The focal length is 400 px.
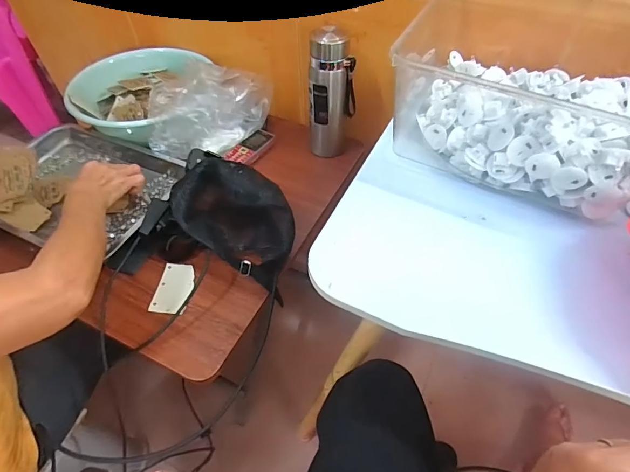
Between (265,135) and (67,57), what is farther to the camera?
(67,57)

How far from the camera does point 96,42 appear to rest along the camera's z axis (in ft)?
3.57

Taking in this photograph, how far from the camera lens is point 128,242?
609mm

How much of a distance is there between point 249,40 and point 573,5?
590 mm

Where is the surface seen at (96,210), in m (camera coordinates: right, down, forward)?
(-0.302, -0.035, 0.547)

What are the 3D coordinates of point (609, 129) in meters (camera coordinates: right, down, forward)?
(0.292, -0.106, 0.394)

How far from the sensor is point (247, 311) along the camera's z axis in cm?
58.4

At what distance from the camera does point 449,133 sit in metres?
0.51

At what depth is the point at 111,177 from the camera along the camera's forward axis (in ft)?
2.13

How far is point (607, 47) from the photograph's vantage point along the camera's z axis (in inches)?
21.66

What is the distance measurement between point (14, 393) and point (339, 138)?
26.74 inches

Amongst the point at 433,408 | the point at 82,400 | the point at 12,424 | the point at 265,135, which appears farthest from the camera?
the point at 433,408

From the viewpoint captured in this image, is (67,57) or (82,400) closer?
(82,400)

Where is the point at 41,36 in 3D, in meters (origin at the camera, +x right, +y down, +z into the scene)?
(-0.791, -0.577, 1.148)

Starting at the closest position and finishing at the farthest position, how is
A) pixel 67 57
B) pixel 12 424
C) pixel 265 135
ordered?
pixel 12 424 < pixel 265 135 < pixel 67 57

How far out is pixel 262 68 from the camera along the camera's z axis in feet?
2.87

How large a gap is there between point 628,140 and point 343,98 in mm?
448

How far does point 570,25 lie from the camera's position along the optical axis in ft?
1.85

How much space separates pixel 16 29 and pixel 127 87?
0.87 meters

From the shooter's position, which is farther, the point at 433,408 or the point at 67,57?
the point at 67,57

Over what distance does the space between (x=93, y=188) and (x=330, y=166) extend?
428 mm

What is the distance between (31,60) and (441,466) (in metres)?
1.79

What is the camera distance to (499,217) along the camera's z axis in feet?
1.51
